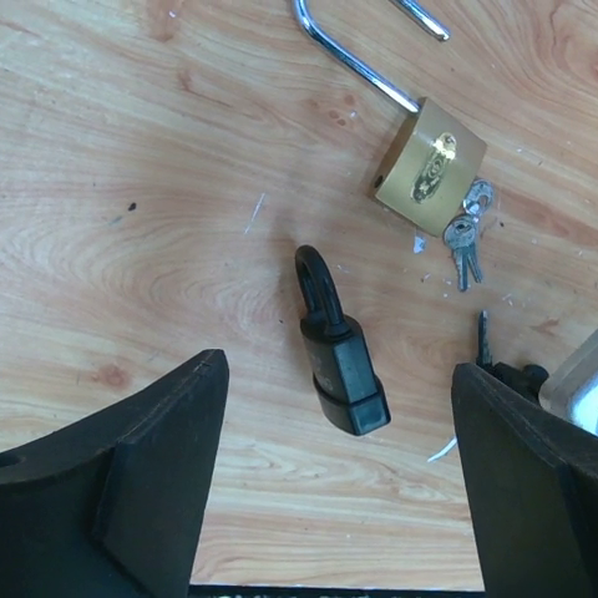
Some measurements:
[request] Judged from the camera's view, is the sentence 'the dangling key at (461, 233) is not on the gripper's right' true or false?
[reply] false
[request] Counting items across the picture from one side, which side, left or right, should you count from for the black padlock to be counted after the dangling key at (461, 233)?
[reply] right
